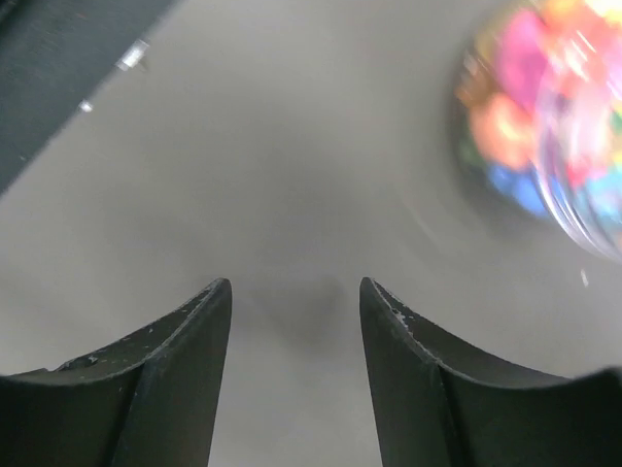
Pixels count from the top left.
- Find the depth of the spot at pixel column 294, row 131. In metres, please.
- ~0.144 m
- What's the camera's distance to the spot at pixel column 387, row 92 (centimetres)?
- ~14.4 cm
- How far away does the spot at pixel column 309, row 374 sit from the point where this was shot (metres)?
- ~0.185 m
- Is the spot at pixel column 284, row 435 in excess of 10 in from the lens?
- no
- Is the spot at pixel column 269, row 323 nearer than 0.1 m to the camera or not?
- no
